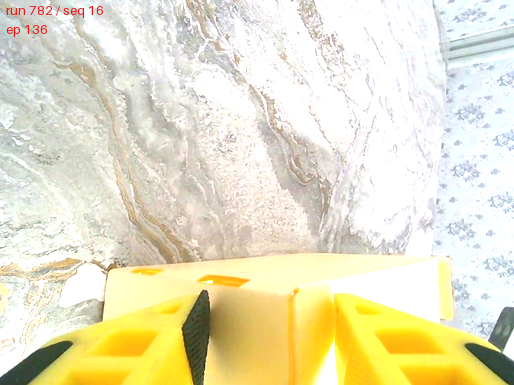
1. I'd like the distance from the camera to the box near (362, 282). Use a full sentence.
By my estimate, the box near (362, 282) is 104 mm from the camera.
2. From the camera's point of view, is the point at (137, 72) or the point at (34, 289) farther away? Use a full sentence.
Out of the point at (34, 289) and the point at (137, 72), the one further from the camera is the point at (137, 72).
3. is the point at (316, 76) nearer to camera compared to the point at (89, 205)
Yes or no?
No.
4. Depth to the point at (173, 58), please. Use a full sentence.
In camera coordinates, the point at (173, 58) has a depth of 163 mm.
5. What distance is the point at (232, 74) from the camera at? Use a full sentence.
The distance from the camera to the point at (232, 74) is 192 mm.
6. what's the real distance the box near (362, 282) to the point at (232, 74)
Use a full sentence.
Taking depth into account, the box near (362, 282) and the point at (232, 74) are 144 mm apart.
